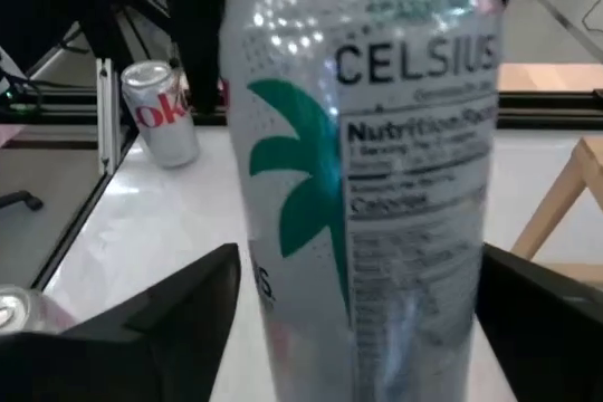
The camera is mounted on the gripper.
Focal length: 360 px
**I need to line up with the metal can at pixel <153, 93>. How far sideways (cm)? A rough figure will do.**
20 cm left

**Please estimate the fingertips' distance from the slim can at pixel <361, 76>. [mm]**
approx. 63 mm

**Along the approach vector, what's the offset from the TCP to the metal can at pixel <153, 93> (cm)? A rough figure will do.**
approx. 33 cm

